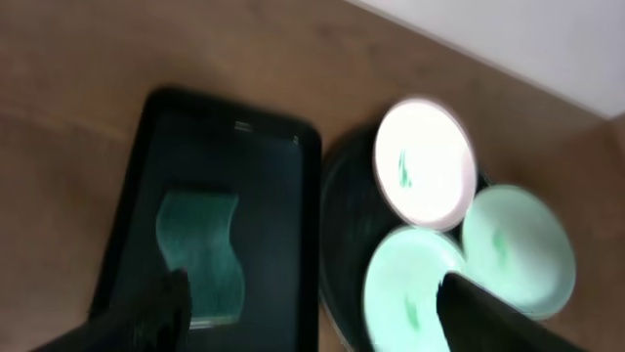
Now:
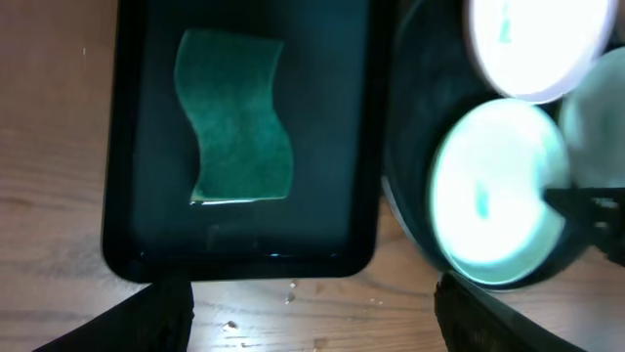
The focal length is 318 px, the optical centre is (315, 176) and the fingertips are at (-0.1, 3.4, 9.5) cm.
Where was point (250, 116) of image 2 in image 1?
[212, 251]
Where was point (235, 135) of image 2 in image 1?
[199, 267]
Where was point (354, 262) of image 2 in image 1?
out of view
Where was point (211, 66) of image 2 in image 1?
[184, 215]
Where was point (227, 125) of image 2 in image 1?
[193, 259]
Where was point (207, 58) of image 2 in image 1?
[182, 210]
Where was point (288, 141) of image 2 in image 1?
[241, 269]
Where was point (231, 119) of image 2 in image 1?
[198, 254]
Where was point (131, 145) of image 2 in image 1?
[113, 278]
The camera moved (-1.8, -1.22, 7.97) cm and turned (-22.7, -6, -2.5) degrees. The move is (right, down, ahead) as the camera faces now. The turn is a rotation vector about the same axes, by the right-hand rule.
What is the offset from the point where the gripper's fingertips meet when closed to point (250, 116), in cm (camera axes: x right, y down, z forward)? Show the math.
In image 1: (212, 251)
Lens distortion: small
Without the rotation = (212, 251) rotated by (22.7, 6, 2.5) degrees = (249, 119)
Parallax in y = 119 - 116 = 3 px, too small to triangulate
Depth ≈ 22.3 cm
Right of the camera = (x - centre x) · depth / focal length = (250 - 315) · 22.3 / 318 = -4.6 cm
Down from the camera = (y - centre y) · depth / focal length = (116 - 176) · 22.3 / 318 = -4.2 cm
From the fingertips = (right, down, depth) - fingertips = (-4.6, -4.2, 22.3) - (-0.1, 3.4, 9.5) = (-4.5, -7.6, 12.8) cm
Between the fingers? no
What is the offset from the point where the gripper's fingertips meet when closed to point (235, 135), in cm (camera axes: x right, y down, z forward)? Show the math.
In image 1: (199, 267)
Lens distortion: small
Without the rotation = (199, 267) rotated by (22.7, 6, 2.5) degrees = (238, 133)
Parallax in x = 238 - 235 = 3 px, too small to triangulate
Depth ≈ 22.0 cm
Right of the camera = (x - centre x) · depth / focal length = (235 - 315) · 22.0 / 318 = -5.5 cm
Down from the camera = (y - centre y) · depth / focal length = (135 - 176) · 22.0 / 318 = -2.8 cm
From the fingertips = (right, down, depth) - fingertips = (-5.5, -2.8, 22.0) - (-0.1, 3.4, 9.5) = (-5.4, -6.2, 12.5) cm
Between the fingers? no
